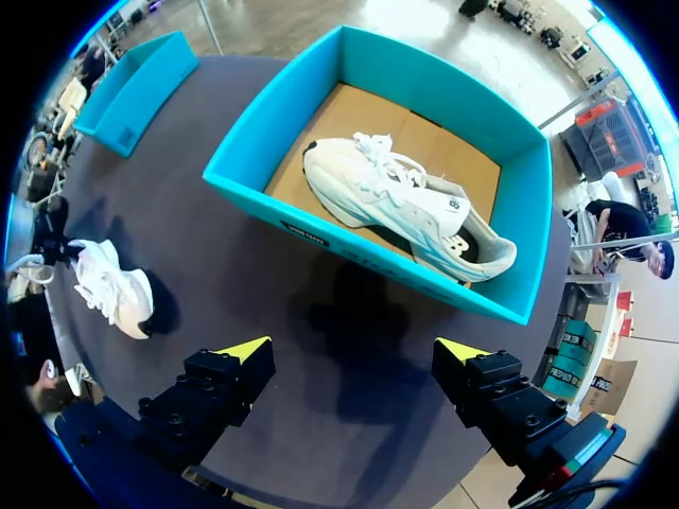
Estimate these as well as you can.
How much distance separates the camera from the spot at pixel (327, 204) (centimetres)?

Its depth is about 28.2 cm.

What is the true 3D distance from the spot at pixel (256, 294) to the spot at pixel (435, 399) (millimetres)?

approx 342 mm

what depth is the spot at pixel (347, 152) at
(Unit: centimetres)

Around 24.7 cm.

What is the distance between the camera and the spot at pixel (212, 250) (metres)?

I'd estimate 0.290 m.

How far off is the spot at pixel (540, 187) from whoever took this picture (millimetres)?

Maybe 227 mm.

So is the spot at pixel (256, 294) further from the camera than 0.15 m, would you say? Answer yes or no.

Yes

